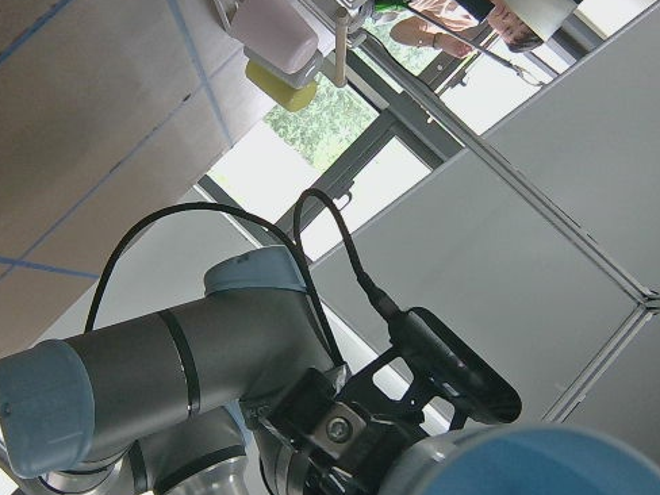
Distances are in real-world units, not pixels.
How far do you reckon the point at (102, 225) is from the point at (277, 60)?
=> approximately 552 mm
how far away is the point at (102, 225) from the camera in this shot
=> approximately 1114 mm
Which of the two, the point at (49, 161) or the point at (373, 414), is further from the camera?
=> the point at (49, 161)
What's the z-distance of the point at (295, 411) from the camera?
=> approximately 327 mm
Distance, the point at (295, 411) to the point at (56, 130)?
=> approximately 569 mm
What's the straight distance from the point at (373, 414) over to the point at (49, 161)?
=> approximately 609 mm
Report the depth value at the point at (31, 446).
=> approximately 377 mm
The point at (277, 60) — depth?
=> approximately 718 mm
